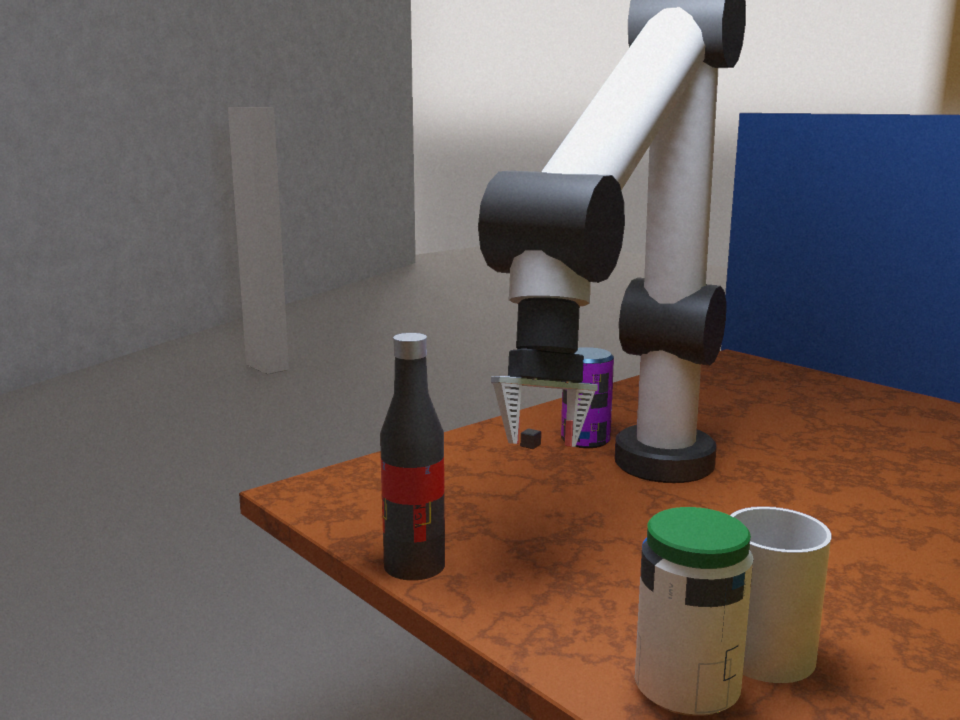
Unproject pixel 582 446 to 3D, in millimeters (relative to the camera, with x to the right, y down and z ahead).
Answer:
(134, 113, 1187)

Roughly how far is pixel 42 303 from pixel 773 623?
11.122ft

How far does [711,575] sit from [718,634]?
4.7 centimetres

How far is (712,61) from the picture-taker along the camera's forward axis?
959 millimetres

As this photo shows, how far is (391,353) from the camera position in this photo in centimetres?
391.4

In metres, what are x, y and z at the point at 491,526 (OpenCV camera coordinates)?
(0.012, 0.178, 0.970)

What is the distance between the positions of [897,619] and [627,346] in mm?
424

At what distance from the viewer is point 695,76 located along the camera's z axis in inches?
38.08

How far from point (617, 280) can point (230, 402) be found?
293.2 cm

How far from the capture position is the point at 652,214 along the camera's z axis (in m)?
1.032

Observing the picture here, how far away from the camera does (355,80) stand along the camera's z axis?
17.143 feet

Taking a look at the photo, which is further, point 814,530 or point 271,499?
point 271,499

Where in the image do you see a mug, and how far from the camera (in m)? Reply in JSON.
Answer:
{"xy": [784, 593], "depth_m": 0.688}

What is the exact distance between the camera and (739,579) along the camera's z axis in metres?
0.641

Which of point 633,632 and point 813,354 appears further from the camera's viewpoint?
point 813,354

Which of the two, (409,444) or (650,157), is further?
(650,157)

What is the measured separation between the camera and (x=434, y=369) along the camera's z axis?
3.680m

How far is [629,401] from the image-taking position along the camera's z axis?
1.379 m

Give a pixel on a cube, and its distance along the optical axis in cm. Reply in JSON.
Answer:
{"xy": [530, 438], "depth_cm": 118.4}
